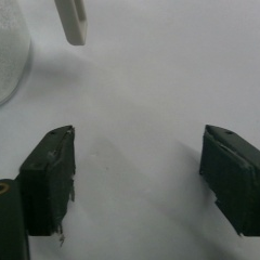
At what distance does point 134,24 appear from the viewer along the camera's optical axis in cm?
16.4

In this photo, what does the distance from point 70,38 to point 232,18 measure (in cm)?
12.2

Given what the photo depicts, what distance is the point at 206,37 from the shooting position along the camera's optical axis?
0.522 feet

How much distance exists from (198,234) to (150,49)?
11.0 centimetres

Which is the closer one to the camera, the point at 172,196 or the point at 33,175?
the point at 33,175

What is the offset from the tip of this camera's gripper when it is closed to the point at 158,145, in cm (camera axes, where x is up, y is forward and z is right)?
(-0.1, 0.4, 1.1)

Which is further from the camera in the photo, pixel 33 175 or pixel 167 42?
pixel 167 42

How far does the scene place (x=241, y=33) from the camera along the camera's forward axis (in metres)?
0.16

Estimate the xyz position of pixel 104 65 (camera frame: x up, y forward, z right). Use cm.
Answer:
(3.9, 14.3, -1.6)

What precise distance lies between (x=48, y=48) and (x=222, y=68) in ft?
0.36

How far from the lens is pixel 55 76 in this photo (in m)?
0.14

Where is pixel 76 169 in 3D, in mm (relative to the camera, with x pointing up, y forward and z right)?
(-18, 109, -25)

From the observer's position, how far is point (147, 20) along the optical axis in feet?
0.55

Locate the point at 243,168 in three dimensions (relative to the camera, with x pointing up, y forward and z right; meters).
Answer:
(-0.011, 0.068, 0.032)

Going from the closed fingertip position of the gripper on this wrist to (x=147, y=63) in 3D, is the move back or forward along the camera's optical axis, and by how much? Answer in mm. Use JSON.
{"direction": "forward", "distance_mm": 32}

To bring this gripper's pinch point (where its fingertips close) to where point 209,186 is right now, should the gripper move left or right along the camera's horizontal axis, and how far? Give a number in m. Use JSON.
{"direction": "right", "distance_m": 0.029}

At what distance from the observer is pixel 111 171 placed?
4.29 inches

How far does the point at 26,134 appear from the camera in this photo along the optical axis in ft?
0.39

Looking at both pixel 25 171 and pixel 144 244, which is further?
pixel 144 244

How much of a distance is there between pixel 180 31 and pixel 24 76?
0.347 feet

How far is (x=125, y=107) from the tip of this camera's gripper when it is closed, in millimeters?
24

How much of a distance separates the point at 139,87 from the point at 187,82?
0.03 metres

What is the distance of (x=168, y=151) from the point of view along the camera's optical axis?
0.12m

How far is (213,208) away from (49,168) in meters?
0.07

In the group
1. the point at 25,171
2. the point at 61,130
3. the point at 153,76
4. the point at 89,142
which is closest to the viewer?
the point at 25,171

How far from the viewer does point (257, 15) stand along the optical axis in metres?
0.17

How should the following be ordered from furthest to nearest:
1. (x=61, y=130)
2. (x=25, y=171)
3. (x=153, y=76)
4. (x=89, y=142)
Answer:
1. (x=153, y=76)
2. (x=89, y=142)
3. (x=61, y=130)
4. (x=25, y=171)
